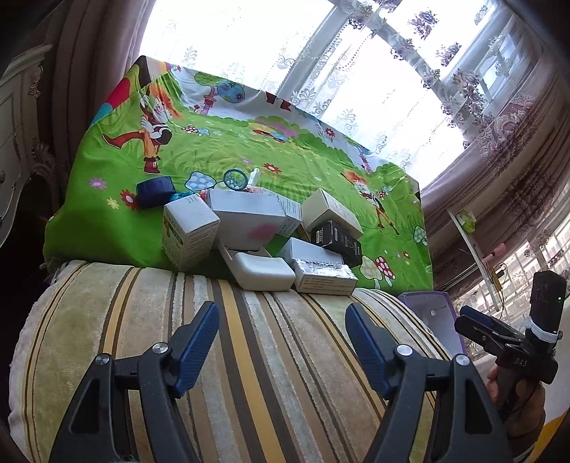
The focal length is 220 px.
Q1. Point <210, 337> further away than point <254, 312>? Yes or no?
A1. no

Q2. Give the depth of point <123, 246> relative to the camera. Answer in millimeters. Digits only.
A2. 191

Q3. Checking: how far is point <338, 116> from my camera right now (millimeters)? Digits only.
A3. 738

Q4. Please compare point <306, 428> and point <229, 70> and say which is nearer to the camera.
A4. point <306, 428>

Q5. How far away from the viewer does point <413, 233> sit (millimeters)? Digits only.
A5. 584

